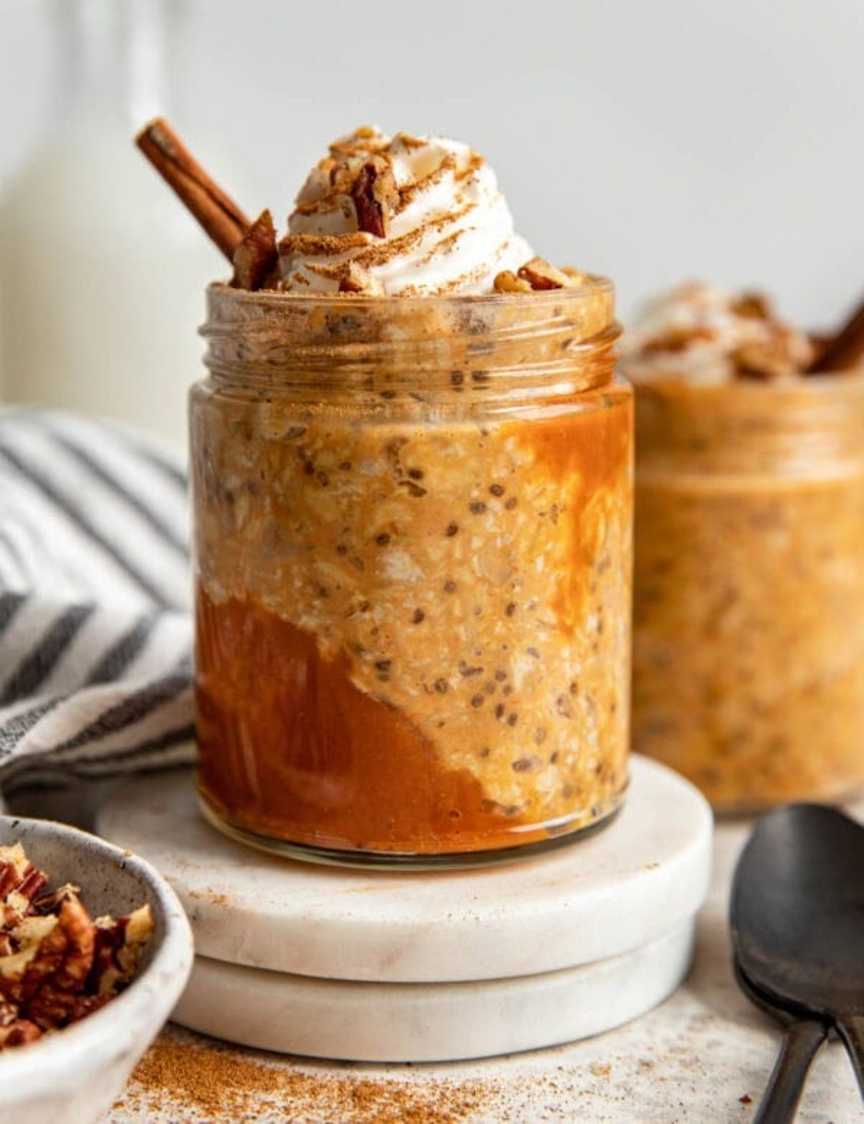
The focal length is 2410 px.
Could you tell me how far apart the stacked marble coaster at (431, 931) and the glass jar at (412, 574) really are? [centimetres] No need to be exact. 6
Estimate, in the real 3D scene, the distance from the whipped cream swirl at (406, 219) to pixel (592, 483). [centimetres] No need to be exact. 5
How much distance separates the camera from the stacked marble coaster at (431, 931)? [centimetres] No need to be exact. 39
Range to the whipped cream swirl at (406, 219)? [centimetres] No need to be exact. 40
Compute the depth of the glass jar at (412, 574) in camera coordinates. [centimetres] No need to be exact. 39
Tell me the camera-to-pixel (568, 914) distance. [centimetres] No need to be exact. 40
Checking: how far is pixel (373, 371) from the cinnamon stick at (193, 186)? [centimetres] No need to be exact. 6
